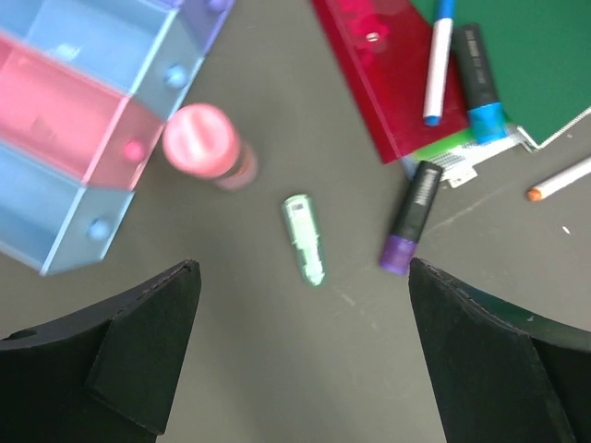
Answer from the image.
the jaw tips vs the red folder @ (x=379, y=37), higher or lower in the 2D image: lower
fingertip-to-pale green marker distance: 7.2 inches
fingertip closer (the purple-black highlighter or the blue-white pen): the purple-black highlighter
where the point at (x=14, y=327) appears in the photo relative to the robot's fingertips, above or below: below
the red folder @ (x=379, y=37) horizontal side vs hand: right
